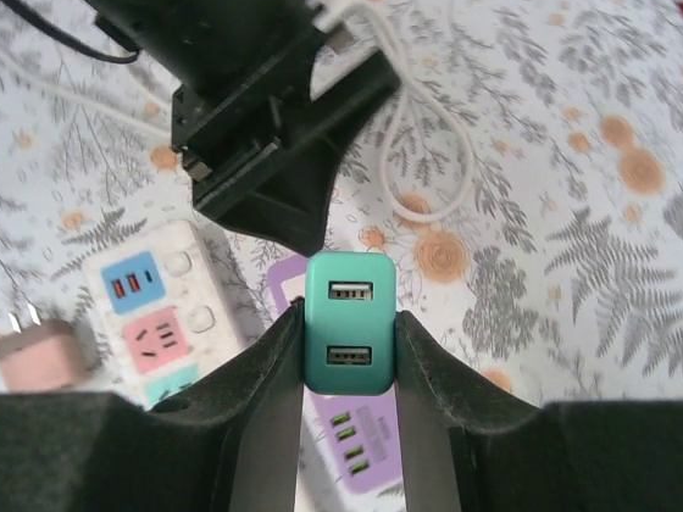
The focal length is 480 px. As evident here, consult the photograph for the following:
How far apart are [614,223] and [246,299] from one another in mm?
301

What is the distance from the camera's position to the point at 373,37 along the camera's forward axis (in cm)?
41.9

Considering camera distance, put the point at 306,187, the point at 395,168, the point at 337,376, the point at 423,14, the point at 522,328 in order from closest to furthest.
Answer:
1. the point at 337,376
2. the point at 306,187
3. the point at 522,328
4. the point at 395,168
5. the point at 423,14

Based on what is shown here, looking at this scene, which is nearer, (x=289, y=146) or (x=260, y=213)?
(x=289, y=146)

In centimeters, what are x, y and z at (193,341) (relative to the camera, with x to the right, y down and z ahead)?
(-9.6, 5.6, 31.4)

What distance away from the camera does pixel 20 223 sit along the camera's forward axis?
1.178 ft

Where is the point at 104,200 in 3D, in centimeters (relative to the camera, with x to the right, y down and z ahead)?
(-18.0, -4.2, 36.7)

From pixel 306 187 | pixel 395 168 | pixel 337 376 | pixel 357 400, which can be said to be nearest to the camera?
pixel 337 376

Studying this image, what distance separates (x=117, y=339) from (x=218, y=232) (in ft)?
0.340

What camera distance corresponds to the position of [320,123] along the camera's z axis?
189 mm

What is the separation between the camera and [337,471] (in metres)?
0.326

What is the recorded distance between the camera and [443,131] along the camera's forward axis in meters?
0.399

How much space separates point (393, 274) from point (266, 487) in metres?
0.073

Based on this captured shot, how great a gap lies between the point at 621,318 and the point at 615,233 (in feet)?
0.230

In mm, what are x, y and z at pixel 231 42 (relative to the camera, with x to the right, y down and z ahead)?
(-42, -82, 184)

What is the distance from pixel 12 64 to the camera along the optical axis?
389mm

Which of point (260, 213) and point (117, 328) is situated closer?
point (260, 213)

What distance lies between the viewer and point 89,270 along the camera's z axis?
32.2 cm

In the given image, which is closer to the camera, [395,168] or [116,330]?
[116,330]

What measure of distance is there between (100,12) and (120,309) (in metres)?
0.194

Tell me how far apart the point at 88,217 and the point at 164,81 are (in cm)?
12.8

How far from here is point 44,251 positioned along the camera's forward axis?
1.163 feet

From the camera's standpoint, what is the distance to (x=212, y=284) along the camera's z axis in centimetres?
32.4
